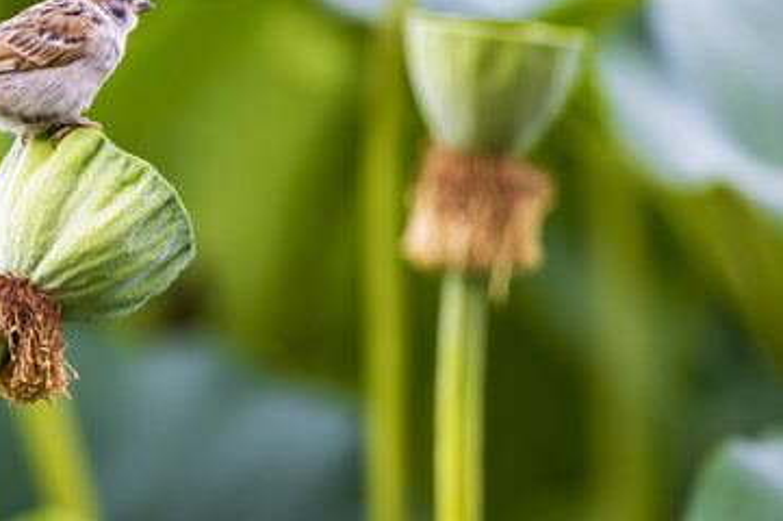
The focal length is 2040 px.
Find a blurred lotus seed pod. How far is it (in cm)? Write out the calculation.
Position in the image: (484, 140)
Opposite edges: (469, 270), (497, 22)
Size in the image = √((497 - 469)² + (270 - 22)²) = 250 px
Actual size ≈ 11.4 cm
Distance from the camera = focal length × actual size / size in the image = 2040 × 11.4 / 250 = 93.0 cm
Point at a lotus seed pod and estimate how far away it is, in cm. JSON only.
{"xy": [66, 255], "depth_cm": 76.2}
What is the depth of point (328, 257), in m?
1.716
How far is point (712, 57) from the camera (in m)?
1.268
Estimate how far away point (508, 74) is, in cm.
88.7
